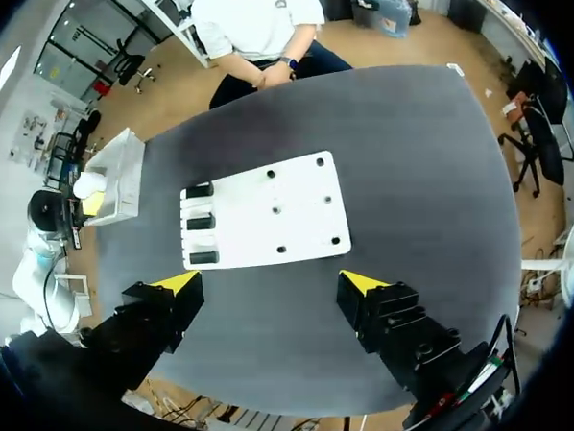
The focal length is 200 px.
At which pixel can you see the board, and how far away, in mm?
(269,211), 319 mm

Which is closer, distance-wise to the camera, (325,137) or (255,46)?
(325,137)

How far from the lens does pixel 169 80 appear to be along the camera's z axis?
5.564ft

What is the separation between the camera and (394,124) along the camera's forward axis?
0.290 m

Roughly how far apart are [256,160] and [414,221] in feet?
0.919

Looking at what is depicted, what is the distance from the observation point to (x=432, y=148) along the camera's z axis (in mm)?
268

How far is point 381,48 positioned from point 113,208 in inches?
78.97

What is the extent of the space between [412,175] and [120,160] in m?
0.618

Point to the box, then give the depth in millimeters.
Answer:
[123,176], 372 millimeters

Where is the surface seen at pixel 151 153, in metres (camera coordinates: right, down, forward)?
(-0.365, -0.164, 0.441)

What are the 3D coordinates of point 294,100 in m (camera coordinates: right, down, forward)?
(0.016, -0.220, 0.346)

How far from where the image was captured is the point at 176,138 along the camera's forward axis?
41.9cm

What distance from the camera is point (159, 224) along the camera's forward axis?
1.283 feet

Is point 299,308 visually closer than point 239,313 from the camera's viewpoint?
Yes

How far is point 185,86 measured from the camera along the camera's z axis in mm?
1572

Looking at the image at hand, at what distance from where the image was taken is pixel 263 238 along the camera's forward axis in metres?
0.315

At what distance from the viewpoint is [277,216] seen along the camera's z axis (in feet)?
1.031

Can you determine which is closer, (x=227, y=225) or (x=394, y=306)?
(x=394, y=306)

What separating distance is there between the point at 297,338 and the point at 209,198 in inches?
11.30
